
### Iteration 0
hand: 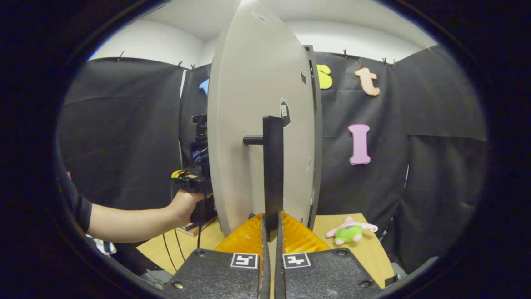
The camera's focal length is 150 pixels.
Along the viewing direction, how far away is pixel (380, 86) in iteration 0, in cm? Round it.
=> 67 cm from the camera.
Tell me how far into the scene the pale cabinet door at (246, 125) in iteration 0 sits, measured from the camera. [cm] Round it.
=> About 15 cm from the camera.

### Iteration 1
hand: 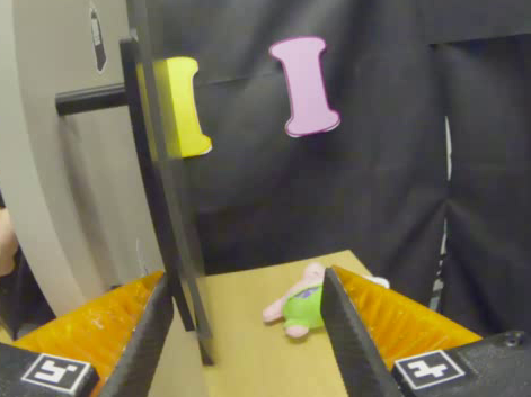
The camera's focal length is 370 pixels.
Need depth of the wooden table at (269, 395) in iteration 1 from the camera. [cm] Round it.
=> Around 51 cm.

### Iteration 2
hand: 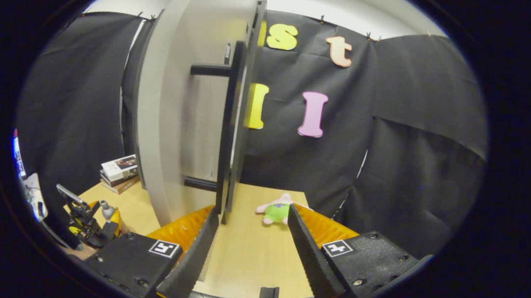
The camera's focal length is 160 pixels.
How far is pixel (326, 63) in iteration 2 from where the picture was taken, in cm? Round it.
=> 74 cm from the camera.

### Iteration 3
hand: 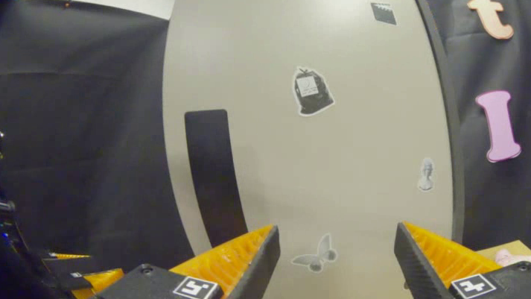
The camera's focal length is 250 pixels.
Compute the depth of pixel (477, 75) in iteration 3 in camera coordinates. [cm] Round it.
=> About 54 cm from the camera.
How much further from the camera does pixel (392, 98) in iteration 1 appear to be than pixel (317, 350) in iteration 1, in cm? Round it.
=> Roughly 30 cm.
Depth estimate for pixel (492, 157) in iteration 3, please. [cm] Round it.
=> 53 cm.
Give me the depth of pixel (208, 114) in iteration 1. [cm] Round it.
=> Roughly 88 cm from the viewpoint.
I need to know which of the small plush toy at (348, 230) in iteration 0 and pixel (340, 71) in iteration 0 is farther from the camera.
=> Looks like pixel (340, 71) in iteration 0.
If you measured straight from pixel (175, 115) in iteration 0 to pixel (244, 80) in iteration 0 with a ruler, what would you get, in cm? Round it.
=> About 108 cm apart.
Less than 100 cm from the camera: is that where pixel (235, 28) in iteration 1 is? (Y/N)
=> Y
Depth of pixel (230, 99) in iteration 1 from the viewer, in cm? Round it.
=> It's 87 cm away.
